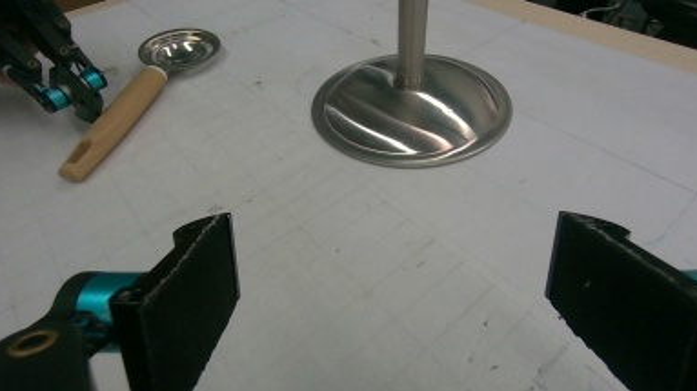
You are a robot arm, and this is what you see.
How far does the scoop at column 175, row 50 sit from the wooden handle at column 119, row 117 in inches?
Roughly 4.6in.
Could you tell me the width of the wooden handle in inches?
I'd estimate 0.9in.
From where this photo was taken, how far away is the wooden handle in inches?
Roughly 11.3in.
